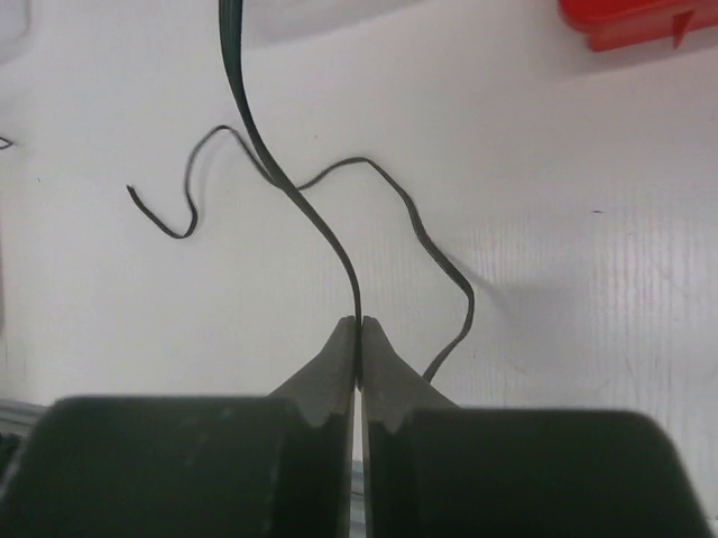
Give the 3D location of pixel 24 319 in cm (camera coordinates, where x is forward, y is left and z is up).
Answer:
(53.5, 41.6, -5.6)

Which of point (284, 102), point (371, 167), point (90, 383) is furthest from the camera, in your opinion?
point (90, 383)

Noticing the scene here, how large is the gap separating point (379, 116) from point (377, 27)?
0.067 metres

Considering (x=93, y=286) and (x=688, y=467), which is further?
(x=93, y=286)

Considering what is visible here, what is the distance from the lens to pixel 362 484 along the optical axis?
34.6 centimetres

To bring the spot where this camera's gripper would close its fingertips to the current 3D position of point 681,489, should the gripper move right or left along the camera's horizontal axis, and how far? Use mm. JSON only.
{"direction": "right", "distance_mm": 24}

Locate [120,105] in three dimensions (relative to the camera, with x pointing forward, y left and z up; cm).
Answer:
(45.2, 25.0, 17.6)

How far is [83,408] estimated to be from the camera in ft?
0.110

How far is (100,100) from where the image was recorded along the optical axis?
0.465 metres

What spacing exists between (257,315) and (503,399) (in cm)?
21.2

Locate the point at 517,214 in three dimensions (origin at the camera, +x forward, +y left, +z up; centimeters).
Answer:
(29.0, -10.4, 4.0)

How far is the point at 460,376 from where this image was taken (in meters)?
0.309

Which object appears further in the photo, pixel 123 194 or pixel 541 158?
pixel 123 194

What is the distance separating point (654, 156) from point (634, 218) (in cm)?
3.7

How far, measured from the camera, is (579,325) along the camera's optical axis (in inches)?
10.86

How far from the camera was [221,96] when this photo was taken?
1.292 feet

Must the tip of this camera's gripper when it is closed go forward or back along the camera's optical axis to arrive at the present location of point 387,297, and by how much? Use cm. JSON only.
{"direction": "forward", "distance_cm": 18.1}

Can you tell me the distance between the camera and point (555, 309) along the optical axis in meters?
0.281

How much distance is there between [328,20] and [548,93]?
0.183m

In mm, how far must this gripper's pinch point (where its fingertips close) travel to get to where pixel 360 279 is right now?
191

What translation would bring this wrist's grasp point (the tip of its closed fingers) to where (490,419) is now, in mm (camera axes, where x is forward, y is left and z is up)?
(-116, -11, 7)

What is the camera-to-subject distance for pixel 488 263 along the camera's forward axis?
29.9 centimetres

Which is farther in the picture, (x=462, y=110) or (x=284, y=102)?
(x=284, y=102)

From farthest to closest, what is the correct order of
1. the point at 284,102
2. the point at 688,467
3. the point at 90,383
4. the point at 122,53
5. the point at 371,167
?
the point at 90,383
the point at 122,53
the point at 284,102
the point at 371,167
the point at 688,467

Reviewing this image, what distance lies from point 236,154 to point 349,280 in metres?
0.158

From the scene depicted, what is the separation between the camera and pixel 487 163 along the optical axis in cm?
29.7

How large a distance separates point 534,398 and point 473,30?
0.830ft
